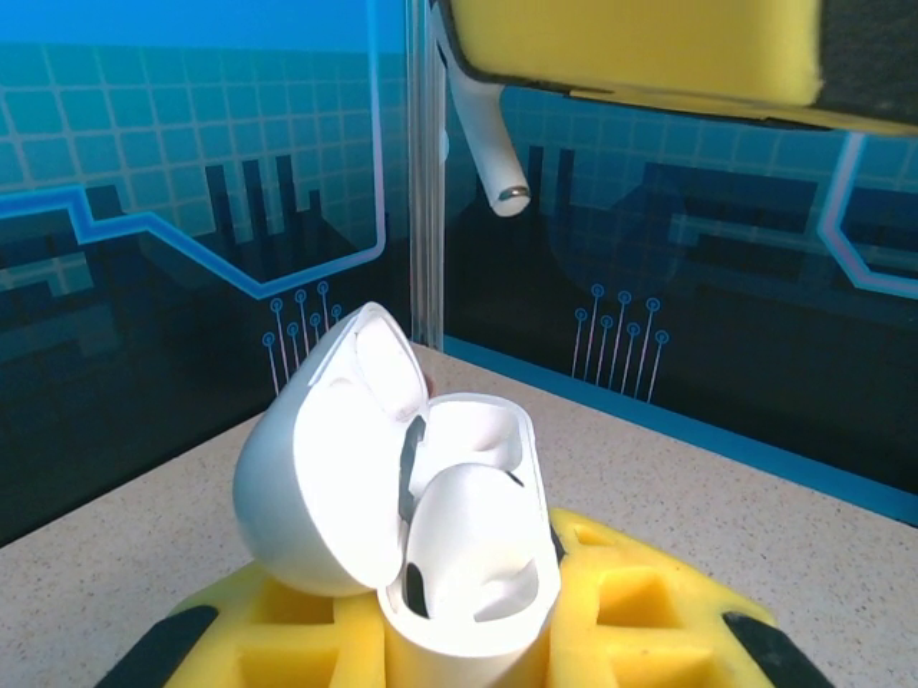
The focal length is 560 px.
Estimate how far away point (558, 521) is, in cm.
7.9
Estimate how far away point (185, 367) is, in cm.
60.1
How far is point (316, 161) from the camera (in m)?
0.664
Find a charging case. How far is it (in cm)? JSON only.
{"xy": [355, 459], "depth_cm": 6.2}
